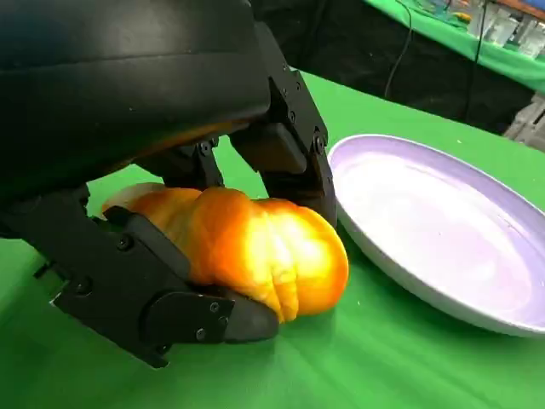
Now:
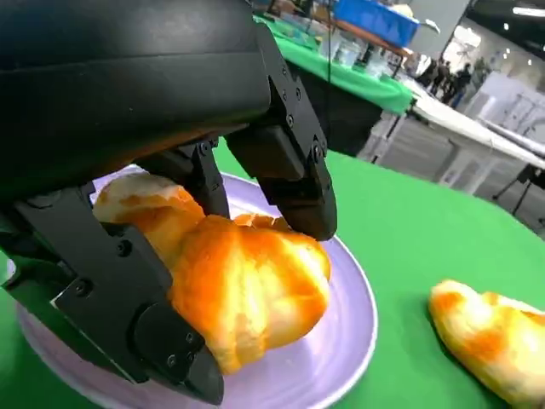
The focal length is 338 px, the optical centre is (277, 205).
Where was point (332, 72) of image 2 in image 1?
[481, 51]
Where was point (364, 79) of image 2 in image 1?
[518, 59]
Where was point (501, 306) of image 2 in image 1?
out of view
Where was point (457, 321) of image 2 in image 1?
out of view
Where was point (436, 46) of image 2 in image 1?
out of view
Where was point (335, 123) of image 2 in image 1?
[475, 107]
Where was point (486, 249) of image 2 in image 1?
out of view
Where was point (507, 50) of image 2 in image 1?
out of view
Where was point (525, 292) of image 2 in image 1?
out of view
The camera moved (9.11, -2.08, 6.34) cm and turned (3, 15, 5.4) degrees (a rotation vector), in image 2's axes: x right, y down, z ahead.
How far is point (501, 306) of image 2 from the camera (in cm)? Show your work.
Same point in image 1: out of view, so can't triangulate
Estimated depth: about 22.0 cm
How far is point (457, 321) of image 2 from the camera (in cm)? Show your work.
Same point in image 1: out of view, so can't triangulate
Estimated depth: about 22.0 cm
